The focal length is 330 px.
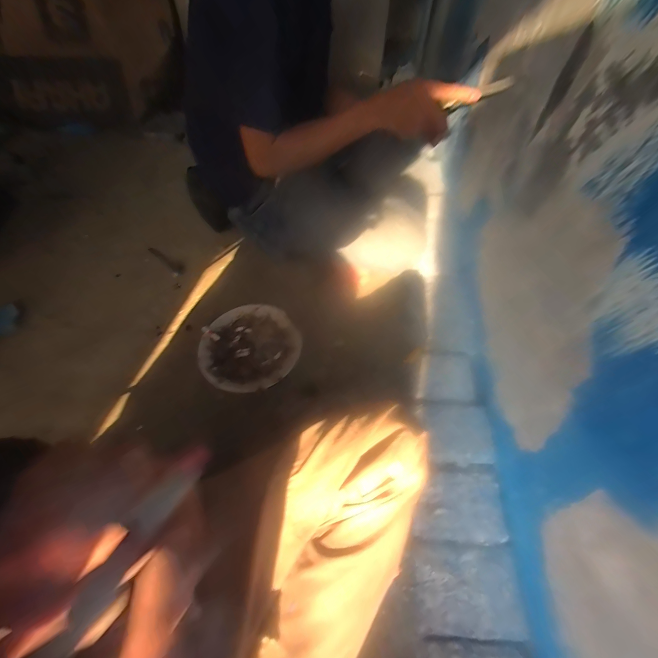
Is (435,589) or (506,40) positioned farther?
(506,40)

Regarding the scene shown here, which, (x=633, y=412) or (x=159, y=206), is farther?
(x=159, y=206)

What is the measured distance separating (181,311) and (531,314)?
646 millimetres

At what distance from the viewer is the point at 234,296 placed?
0.75 metres

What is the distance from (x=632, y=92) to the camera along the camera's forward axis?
356 mm

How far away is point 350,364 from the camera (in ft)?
2.17

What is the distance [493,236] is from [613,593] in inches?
21.34

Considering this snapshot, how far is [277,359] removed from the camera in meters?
0.64

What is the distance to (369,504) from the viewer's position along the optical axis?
37.3 centimetres

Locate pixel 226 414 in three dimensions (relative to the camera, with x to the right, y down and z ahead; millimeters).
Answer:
(-181, 152, 587)

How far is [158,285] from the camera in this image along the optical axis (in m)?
0.76

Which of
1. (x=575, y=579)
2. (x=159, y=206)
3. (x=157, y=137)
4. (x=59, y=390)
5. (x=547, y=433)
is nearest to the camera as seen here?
(x=575, y=579)

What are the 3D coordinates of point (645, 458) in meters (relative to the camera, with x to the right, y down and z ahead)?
(0.290, 0.119, 0.304)

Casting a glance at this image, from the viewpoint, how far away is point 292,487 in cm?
38.4

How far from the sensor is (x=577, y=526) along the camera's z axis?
367mm

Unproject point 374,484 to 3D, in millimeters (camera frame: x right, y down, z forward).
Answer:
(50, 172, 367)

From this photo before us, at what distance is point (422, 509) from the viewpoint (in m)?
0.50

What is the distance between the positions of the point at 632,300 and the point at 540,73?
44.7 cm

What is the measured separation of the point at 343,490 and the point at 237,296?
1.684 ft

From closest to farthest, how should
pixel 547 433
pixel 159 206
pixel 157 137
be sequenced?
pixel 547 433 < pixel 159 206 < pixel 157 137

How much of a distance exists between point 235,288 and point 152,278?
0.20m

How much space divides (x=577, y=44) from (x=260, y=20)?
0.45m

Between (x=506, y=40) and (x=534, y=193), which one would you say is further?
(x=506, y=40)
